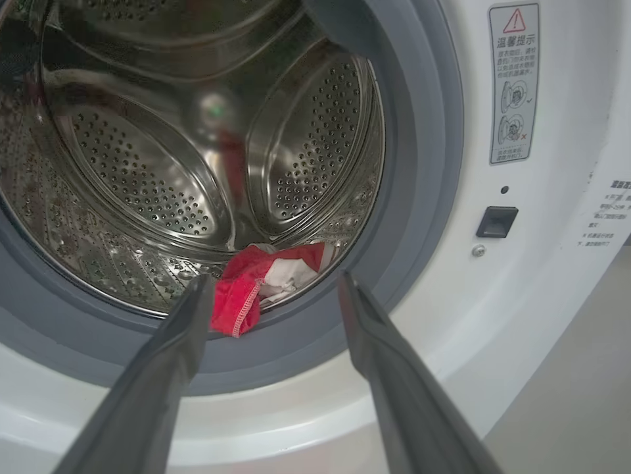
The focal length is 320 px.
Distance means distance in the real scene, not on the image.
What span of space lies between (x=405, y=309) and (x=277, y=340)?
10.8 cm

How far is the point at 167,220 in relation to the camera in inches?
20.19

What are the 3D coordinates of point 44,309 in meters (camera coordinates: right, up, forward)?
(-0.204, -0.055, 0.215)

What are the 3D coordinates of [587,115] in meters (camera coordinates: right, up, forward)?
(0.145, 0.065, 0.178)

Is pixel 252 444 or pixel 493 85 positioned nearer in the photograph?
pixel 493 85

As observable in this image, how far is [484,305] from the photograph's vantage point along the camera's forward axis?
25.5 centimetres

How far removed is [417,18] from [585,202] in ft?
0.490

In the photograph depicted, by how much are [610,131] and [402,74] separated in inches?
4.67

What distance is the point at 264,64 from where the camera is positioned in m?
0.434

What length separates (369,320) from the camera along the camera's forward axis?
0.281 feet

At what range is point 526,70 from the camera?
0.554 feet

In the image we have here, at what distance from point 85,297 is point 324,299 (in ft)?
0.703

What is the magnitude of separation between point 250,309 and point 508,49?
25.3 centimetres

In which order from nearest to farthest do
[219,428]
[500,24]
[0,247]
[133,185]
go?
[500,24]
[0,247]
[219,428]
[133,185]

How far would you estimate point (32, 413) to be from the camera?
0.751 feet

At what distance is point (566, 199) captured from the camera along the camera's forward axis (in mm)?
205

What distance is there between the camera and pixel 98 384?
9.07 inches

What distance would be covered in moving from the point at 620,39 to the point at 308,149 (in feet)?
1.216

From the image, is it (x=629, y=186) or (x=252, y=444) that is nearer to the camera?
(x=629, y=186)

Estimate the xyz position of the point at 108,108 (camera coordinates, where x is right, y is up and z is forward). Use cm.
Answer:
(-29.4, 18.5, 41.4)

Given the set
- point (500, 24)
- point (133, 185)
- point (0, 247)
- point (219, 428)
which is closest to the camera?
point (500, 24)

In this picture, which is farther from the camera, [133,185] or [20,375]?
[133,185]

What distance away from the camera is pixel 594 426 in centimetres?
60.0
